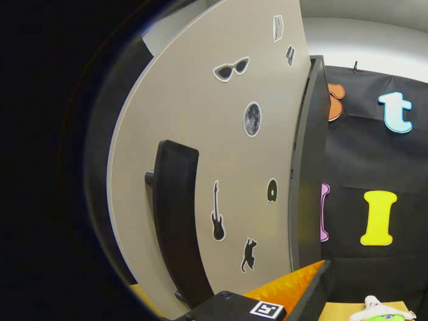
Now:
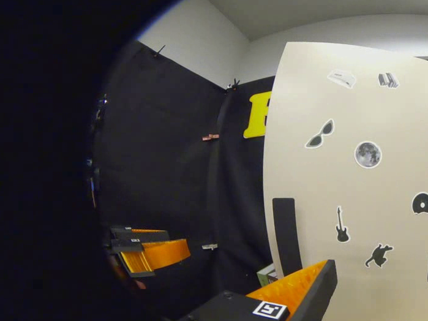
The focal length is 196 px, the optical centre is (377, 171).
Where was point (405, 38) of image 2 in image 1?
[340, 43]
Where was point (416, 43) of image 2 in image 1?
[348, 49]
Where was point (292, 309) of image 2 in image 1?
on the gripper
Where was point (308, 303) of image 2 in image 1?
on the gripper
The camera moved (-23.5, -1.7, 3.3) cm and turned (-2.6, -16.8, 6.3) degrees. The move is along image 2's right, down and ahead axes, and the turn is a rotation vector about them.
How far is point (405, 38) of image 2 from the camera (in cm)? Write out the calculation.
In image 1: (340, 43)
Lens distortion: too large to triangulate
Estimated depth ≈ 100.3 cm
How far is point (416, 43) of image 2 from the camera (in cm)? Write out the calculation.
In image 1: (348, 49)
Lens distortion: too large to triangulate
Estimated depth ≈ 100.0 cm
